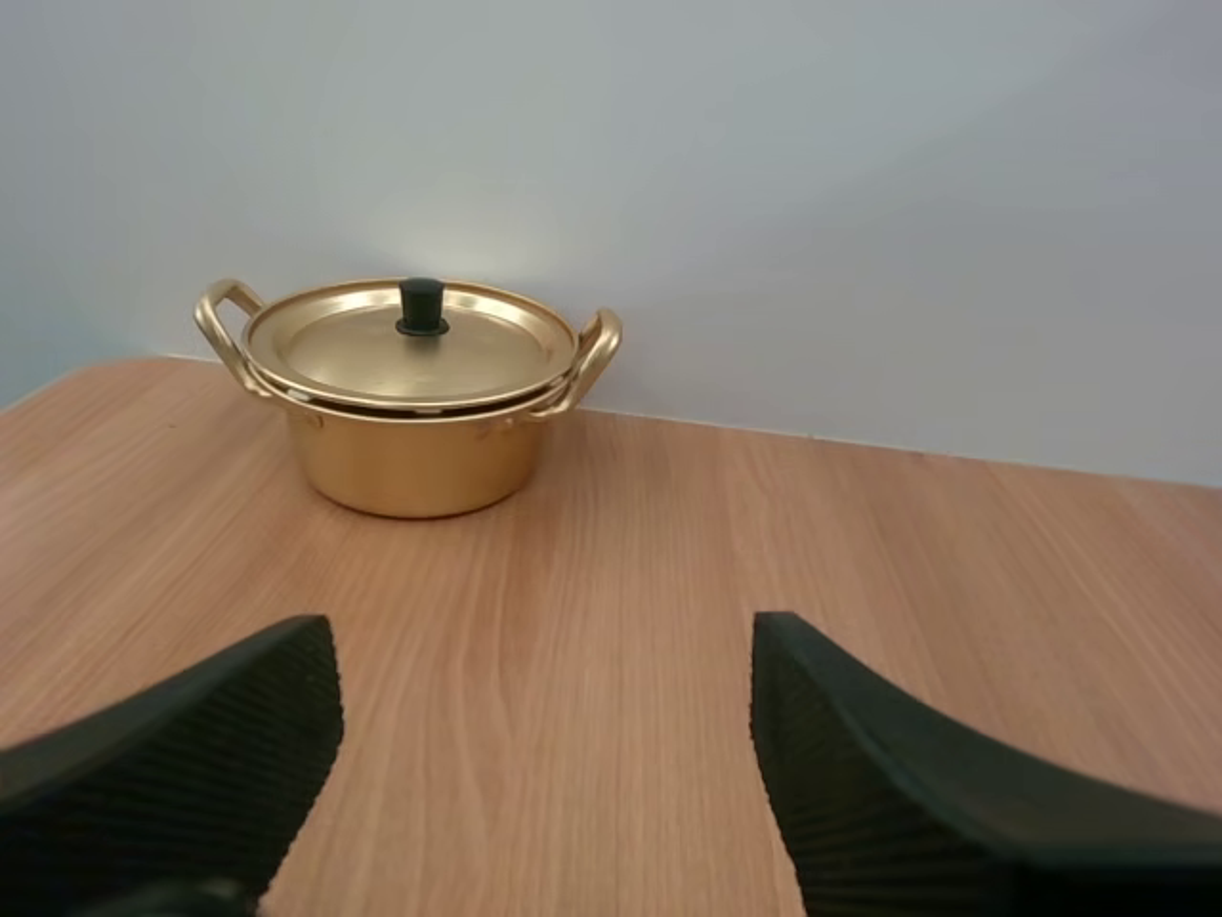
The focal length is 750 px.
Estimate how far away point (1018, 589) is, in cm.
38.4
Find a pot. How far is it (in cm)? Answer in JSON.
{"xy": [422, 390], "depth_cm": 34.0}
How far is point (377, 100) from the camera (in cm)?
41.8
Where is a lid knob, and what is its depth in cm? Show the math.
Position in the image: (422, 295)
Endpoints: (421, 277), (421, 335)
Span in the image = 335 − 277 = 58 px
Real span ≈ 2.9 cm
Distance = focal length × real span ÷ span in the image = 750 × 2.9 ÷ 58 = 37.5 cm
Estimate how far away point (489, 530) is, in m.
0.379
